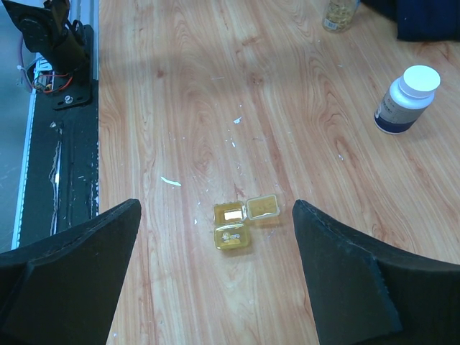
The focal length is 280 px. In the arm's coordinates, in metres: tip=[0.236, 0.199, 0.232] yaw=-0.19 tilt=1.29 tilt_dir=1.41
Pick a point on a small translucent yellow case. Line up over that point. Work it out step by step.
Small translucent yellow case: pixel (231, 230)
Spot straight below the gripper: (240, 259)
Gap right in the image ≈ -0.009 m
Gap up in the image ≈ 0.032 m
Image right, in the arm's axes = (cos(yaw), sin(yaw)) = (cos(-0.19), sin(-0.19)) = (0.982, -0.189)
Image up, in the arm's axes = (-sin(yaw), cos(yaw)) = (0.189, 0.982)
Move = gap right · image right + gap up · image up = -0.009 · (0.982, -0.189) + 0.032 · (0.189, 0.982) = (-0.003, 0.033) m
New position = tip + move = (0.236, 0.199) + (-0.003, 0.033) = (0.233, 0.232) m
Distance to move = √((-0.003)² + 0.033²) = 0.033 m
Lined up to begin with (within 0.02 m)? 0.033 ≥ 0.02, so no
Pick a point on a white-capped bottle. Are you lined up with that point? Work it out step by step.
White-capped bottle: pixel (410, 96)
Spot straight below the gripper: (240, 259)
Gap right in the image ≈ 0.210 m
Gap up in the image ≈ 0.171 m
Image right, in the arm's axes = (cos(yaw), sin(yaw)) = (cos(-0.19), sin(-0.19)) = (0.982, -0.189)
Image up, in the arm's axes = (-sin(yaw), cos(yaw)) = (0.189, 0.982)
Move = gap right · image right + gap up · image up = 0.210 · (0.982, -0.189) + 0.171 · (0.189, 0.982) = (0.239, 0.128) m
New position = tip + move = (0.236, 0.199) + (0.239, 0.128) = (0.475, 0.327) m
Distance to move = √(0.239² + 0.128²) = 0.271 m
Lined up (within 0.02 m)? 0.271 ≥ 0.02, so no
